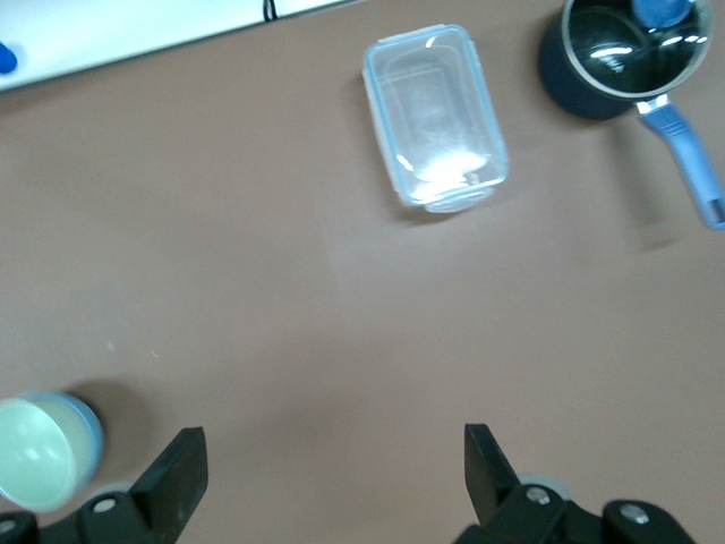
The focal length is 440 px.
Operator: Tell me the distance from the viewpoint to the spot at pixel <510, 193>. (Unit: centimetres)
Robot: Approximately 58.7 centimetres.
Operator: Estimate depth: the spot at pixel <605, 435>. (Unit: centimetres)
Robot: It's roughly 58.6 centimetres from the lens.
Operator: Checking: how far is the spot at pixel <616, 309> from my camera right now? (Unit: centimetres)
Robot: 58.8 centimetres, roughly.
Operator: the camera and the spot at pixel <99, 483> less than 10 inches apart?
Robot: No.
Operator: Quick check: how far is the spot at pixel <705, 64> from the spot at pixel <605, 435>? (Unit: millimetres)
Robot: That's roughly 521 millimetres.
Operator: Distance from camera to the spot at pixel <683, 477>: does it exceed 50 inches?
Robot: No.
